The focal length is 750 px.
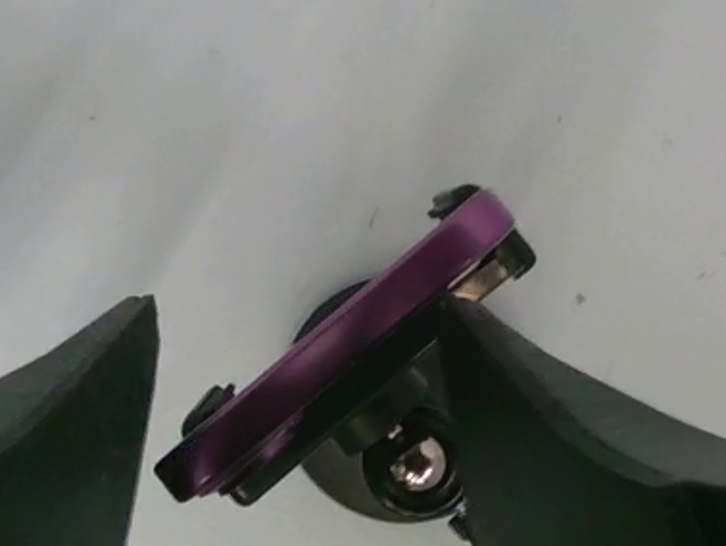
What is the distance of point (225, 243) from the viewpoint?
1.199 ft

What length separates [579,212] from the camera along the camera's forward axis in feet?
1.201

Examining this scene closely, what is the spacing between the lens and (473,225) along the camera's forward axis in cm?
11.8

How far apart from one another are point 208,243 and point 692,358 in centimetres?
23.4

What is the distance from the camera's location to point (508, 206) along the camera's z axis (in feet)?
1.202

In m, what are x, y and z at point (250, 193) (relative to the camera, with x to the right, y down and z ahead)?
(-0.056, -0.040, 0.367)

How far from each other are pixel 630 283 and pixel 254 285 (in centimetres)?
17.8

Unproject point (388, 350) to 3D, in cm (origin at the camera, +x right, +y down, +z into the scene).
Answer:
(0.4, 1.3, 12.9)

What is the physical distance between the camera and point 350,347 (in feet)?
0.382

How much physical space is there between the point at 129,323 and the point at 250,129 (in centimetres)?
25.4

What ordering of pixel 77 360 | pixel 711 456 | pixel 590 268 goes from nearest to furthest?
pixel 711 456, pixel 77 360, pixel 590 268

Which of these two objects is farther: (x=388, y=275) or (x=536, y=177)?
(x=536, y=177)

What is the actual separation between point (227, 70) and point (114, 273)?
0.117m

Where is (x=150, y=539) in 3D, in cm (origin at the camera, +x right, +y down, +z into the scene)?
(-10.2, 12.7, 35.8)

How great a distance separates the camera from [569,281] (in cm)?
36.4

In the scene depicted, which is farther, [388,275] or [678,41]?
[678,41]

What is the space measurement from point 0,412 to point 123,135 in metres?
0.304

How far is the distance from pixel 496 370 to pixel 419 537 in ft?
0.876

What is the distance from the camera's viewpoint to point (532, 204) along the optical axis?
36.6 centimetres

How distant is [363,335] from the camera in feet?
0.382

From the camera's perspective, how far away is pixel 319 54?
37.1cm

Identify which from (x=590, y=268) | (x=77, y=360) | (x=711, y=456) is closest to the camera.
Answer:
(x=711, y=456)

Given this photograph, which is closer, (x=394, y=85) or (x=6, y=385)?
(x=6, y=385)
